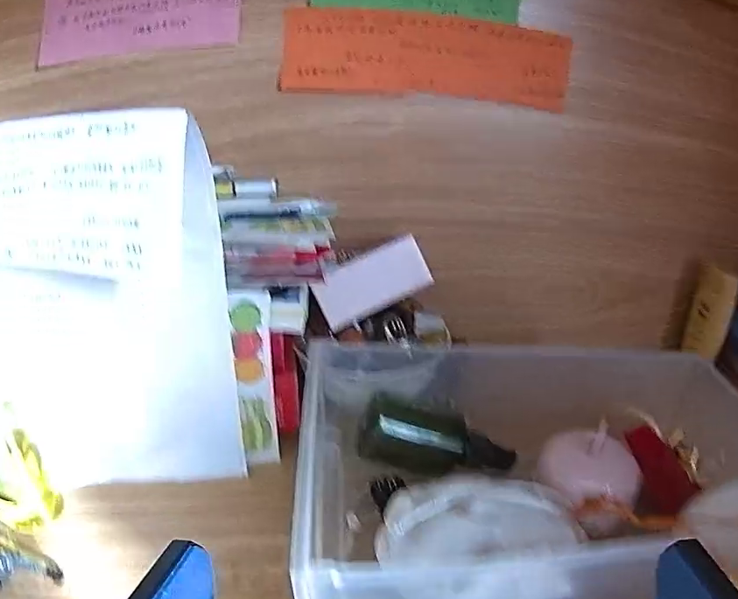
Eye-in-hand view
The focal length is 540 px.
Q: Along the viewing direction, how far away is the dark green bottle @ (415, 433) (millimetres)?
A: 285 millimetres.
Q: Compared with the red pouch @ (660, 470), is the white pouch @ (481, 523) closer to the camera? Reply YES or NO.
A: YES.
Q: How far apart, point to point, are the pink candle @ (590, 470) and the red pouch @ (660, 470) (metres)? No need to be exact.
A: 0.05 metres.
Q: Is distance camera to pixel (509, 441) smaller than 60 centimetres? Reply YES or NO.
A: YES.
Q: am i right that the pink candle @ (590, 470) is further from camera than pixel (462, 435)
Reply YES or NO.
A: NO.
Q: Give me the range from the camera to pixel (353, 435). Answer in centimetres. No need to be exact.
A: 33 centimetres.
